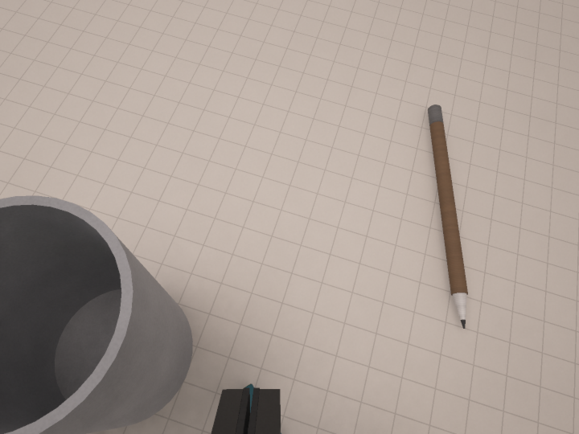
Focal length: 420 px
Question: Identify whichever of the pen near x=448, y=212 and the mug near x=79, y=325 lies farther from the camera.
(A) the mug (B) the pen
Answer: B

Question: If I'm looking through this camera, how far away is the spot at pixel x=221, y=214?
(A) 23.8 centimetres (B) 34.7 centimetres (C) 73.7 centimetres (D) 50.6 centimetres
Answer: A

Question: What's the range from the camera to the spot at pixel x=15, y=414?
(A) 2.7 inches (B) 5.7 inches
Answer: B

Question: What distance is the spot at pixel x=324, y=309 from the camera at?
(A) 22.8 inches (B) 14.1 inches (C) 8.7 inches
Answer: C

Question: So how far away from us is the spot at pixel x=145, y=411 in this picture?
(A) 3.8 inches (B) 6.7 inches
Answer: B

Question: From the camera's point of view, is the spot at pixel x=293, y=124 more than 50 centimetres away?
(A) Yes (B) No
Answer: B

